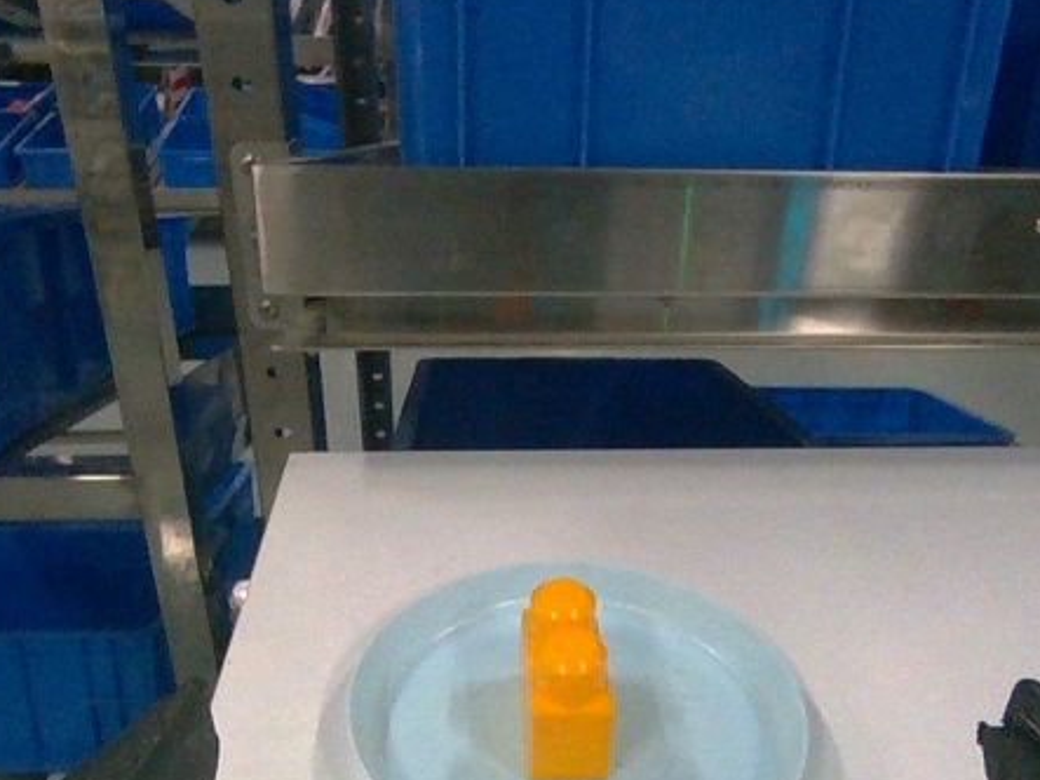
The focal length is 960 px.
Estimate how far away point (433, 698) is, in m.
0.397
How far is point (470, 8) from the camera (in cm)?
47.8
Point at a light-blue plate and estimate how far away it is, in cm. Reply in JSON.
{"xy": [712, 724], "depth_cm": 38.7}
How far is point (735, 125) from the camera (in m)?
0.507
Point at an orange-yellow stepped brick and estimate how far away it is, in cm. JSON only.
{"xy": [566, 659], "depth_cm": 33.7}
